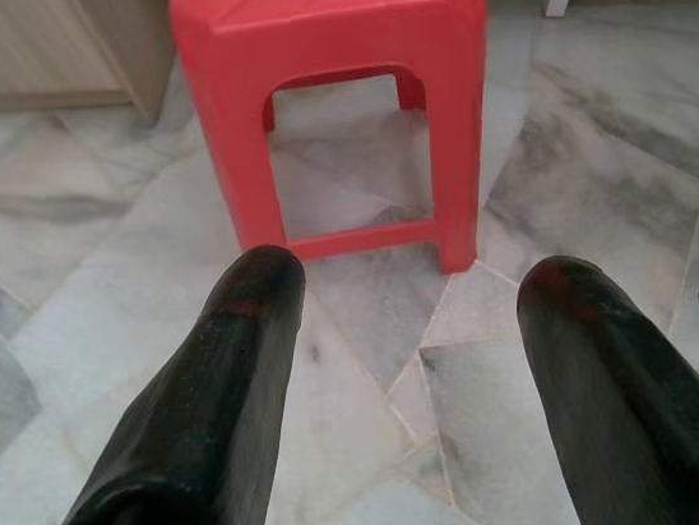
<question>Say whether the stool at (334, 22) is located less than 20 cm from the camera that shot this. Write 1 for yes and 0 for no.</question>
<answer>0</answer>
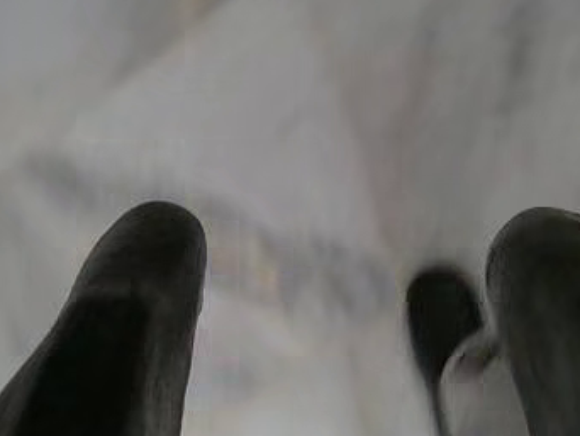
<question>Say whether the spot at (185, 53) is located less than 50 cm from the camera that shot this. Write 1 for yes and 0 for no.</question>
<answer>0</answer>
